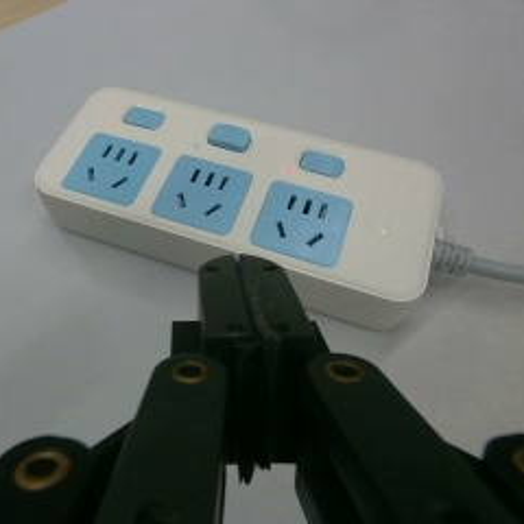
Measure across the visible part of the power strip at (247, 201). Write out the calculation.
True span: about 16.7 cm
Edges: (56, 144), (431, 256)
Span in the image = sqrt((431 - 56)^2 + (256 - 144)^2) = 391 px
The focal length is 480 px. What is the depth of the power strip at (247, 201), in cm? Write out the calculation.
Distance = focal length * true span / span in the image = 480 * 16.7 / 391 = 20.5 cm
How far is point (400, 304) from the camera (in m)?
0.176
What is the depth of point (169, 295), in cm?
20.8
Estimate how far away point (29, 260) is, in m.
0.219
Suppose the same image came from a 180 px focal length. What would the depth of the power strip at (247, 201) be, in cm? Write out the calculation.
Distance = focal length * true span / span in the image = 180 * 16.7 / 391 = 7.7 cm
